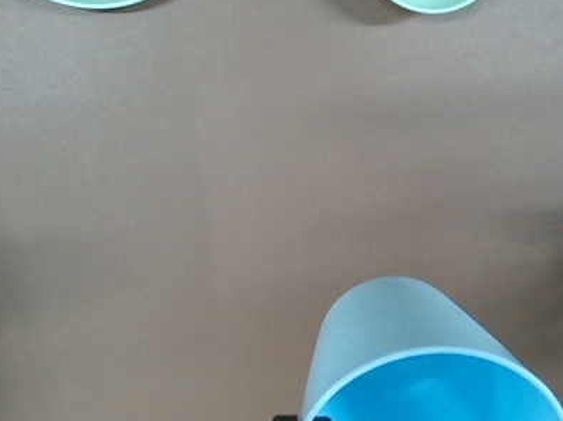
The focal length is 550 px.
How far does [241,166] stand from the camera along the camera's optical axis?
1.694 ft

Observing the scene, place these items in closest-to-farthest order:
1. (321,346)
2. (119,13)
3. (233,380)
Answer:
1. (321,346)
2. (119,13)
3. (233,380)

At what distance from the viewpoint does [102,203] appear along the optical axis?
513 mm

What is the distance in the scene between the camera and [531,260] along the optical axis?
1.865 feet

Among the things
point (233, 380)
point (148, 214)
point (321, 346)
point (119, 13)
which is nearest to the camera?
point (321, 346)

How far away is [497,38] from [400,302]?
1.361 ft

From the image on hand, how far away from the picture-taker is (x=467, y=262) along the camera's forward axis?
56.1cm

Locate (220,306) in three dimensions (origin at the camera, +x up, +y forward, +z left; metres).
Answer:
(-0.096, 0.546, 0.060)

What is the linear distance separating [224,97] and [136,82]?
0.243 feet

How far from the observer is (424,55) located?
508mm

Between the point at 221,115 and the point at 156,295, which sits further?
the point at 156,295

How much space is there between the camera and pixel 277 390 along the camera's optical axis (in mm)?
575

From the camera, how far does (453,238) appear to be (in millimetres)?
554

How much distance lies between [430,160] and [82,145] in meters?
0.318

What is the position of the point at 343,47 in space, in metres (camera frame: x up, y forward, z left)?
(0.144, 0.500, -0.056)

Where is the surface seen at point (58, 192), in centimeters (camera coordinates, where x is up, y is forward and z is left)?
(1.5, 50.7, 19.5)

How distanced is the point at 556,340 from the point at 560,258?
0.102 metres

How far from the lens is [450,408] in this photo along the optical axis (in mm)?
202

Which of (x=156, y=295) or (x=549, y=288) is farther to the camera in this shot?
(x=549, y=288)

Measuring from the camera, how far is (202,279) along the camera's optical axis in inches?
21.20

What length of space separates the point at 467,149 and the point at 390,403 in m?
0.366

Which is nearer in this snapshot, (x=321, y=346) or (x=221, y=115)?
(x=321, y=346)

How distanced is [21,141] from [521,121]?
458 millimetres
